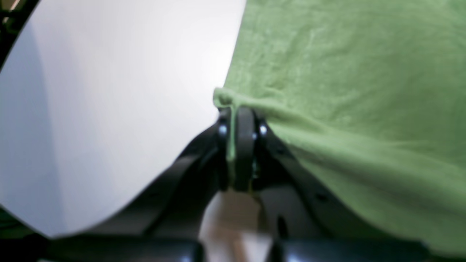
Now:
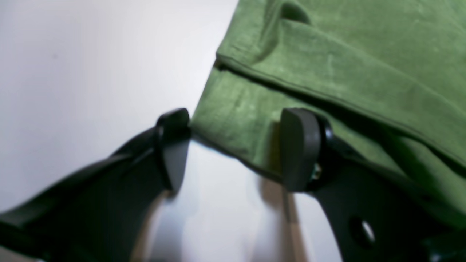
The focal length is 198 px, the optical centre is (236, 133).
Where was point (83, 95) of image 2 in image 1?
[158, 43]
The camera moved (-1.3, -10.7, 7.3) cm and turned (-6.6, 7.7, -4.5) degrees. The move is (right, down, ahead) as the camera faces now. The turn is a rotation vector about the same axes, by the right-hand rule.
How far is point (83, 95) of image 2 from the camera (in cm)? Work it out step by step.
Match in image 1: (158, 43)
Lens distortion: small
Corrected for the turn = (158, 43) rotated by (6.6, -7.7, 4.5) degrees = (128, -1)
Parallax in y = -1 - 95 = -96 px
Pixels from centre = -1 - 133 = -134 px
Depth = (focal length · move down - pixels from centre · move ahead) / parallax = (198 · (-10.7) - (-134) · 7.3) / (-96) = (-2118.6 - (-978.2)) / (-96) = -1140.4 / (-96) = 11.9 cm
